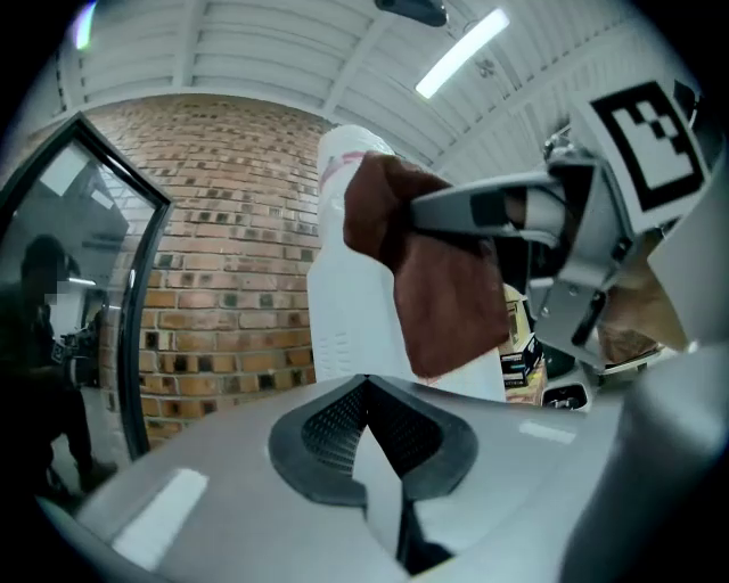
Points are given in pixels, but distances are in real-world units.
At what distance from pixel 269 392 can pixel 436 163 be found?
9.937ft

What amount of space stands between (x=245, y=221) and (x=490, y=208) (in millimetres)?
695

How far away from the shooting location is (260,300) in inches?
18.88

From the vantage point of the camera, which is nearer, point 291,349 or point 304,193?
point 291,349

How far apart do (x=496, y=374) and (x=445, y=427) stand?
14.29 inches

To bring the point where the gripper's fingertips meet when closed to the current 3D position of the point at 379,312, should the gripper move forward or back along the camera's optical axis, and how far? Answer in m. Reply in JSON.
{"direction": "forward", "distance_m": 0.062}

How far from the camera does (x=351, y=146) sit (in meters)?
0.385

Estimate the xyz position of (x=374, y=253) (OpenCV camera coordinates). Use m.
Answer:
(0.009, -0.031, 0.142)

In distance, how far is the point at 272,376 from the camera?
0.428 metres

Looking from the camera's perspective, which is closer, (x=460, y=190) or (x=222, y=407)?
(x=460, y=190)

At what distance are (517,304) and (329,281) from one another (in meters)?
1.080

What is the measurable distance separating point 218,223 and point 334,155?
44.9 cm

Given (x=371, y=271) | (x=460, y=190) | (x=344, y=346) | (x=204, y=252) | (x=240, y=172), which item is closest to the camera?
(x=460, y=190)

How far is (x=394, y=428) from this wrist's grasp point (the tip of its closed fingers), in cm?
5.0

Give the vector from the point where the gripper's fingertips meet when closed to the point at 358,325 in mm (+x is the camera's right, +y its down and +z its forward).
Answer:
(-14, -10, 103)

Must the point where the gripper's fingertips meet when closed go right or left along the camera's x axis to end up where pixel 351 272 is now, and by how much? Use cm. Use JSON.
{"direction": "left", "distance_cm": 2.4}

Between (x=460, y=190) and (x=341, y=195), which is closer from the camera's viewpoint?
(x=460, y=190)

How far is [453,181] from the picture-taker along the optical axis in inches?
91.59

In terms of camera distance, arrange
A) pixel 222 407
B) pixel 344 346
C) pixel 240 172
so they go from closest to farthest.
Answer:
pixel 344 346 → pixel 222 407 → pixel 240 172

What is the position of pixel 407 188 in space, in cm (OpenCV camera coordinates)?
(3.6, -8.3, 12.6)

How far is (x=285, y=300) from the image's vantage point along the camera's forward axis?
522 millimetres

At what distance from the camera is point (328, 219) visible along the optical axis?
14.90 inches

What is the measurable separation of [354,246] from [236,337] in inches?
18.58

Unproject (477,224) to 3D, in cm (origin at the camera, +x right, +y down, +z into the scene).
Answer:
(8.0, -4.6, 10.3)

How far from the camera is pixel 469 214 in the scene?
10.4 cm

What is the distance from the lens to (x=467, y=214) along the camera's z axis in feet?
0.345

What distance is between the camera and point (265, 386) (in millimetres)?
407
